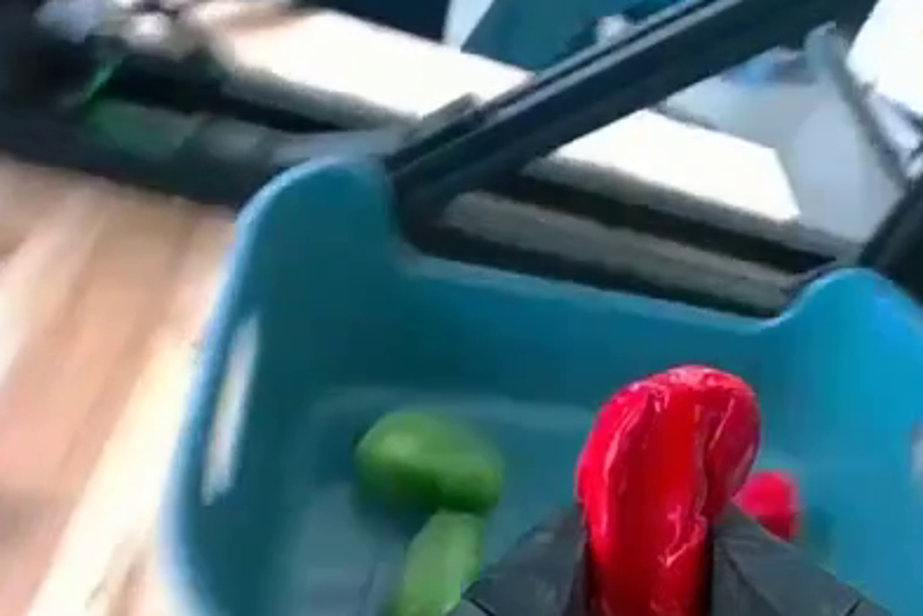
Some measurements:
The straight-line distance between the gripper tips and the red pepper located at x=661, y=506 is two centimetres.
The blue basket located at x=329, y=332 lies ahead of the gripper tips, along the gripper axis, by twelve centimetres.
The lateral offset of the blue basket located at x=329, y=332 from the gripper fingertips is eight centimetres to the left.
